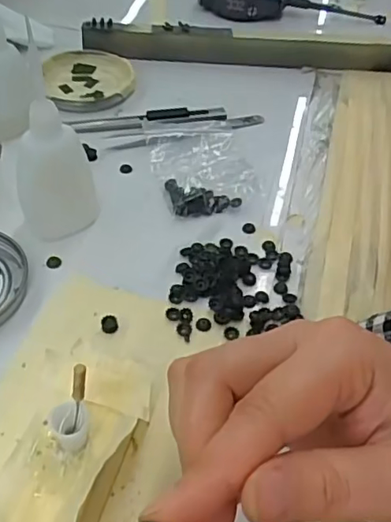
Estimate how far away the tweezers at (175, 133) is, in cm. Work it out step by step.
Edge pixels: (109, 145), (263, 122)
True size across the view ≈ 11.5 cm
Size in the image = √((263 − 109)² + (145 − 122)²) = 156 px
Focal length ≈ 560 px
Depth = focal length × true size ÷ size in the image = 560 × 11.5 ÷ 156 = 41.3 cm
